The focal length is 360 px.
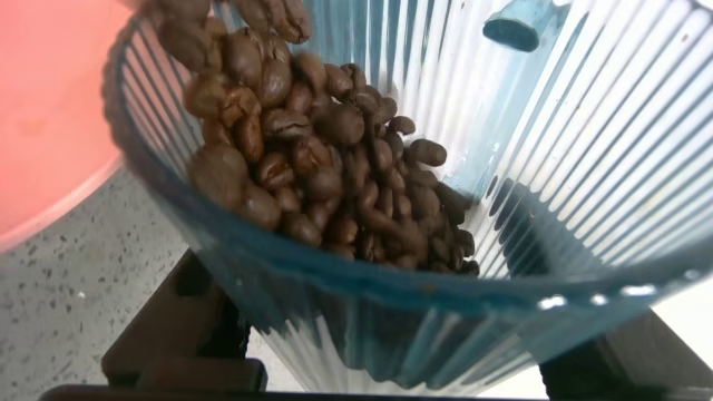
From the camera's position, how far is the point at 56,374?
149mm

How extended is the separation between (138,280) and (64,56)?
0.127 meters

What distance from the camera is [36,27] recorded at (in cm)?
8.6

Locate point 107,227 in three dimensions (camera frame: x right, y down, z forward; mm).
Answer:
(-109, 10, 159)

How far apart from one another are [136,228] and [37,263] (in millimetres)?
43

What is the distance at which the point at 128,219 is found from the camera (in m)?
0.169

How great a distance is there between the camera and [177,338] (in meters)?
0.069

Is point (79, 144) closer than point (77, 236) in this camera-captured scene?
Yes

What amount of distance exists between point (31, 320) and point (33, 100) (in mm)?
102

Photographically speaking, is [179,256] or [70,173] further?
[179,256]

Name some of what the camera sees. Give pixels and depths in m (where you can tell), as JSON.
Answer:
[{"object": "beans", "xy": [323, 156]}, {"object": "pink bowl", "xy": [50, 100], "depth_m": 0.080}, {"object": "cup", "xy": [535, 201]}]

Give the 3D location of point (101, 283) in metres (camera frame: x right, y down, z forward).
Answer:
(-0.114, 0.036, 0.162)

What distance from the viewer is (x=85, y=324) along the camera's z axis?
0.157 metres

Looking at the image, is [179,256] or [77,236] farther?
[179,256]

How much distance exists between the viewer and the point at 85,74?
0.084m

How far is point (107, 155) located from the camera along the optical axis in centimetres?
7.8

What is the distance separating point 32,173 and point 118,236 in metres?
0.106

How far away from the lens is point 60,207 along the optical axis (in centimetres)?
6.9
